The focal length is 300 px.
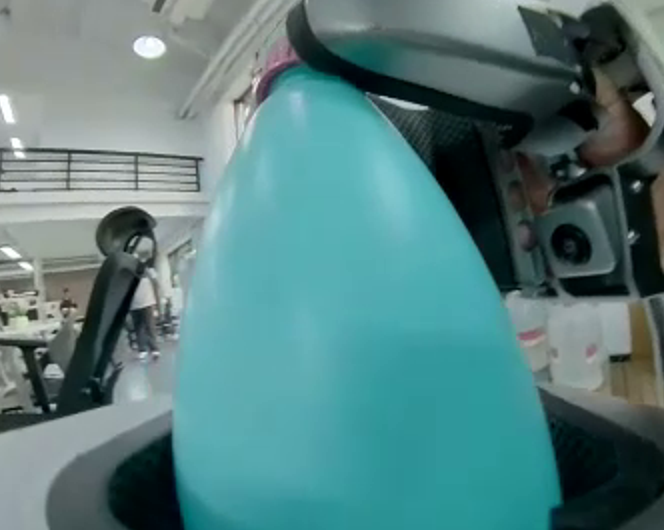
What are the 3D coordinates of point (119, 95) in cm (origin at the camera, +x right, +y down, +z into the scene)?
(-424.9, -317.7, 480.9)

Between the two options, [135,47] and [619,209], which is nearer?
[619,209]

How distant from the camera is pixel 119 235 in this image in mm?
798

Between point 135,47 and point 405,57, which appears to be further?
point 135,47

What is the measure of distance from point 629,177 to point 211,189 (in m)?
6.89

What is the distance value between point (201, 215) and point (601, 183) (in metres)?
6.94

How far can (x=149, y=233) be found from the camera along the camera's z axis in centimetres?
90.4

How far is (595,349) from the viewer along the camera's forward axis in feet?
4.22

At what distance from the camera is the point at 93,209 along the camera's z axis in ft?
15.64

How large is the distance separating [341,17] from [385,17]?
0.01 m

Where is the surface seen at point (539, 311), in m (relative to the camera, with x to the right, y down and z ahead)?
(1.189, 0.289, 1.502)

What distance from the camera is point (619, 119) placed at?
7.8cm

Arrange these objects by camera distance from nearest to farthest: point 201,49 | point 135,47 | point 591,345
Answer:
point 591,345
point 135,47
point 201,49

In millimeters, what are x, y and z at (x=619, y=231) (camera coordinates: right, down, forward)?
(110, -11, 85)

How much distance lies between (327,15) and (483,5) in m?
0.05

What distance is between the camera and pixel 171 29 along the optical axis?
410.2 centimetres

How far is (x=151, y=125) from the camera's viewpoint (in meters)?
5.38

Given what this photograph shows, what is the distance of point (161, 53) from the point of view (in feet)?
13.45

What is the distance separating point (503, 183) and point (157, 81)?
7346mm

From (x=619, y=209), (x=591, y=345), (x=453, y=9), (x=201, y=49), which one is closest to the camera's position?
(x=453, y=9)

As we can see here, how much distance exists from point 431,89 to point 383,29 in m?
0.02

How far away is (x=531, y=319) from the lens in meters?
1.51
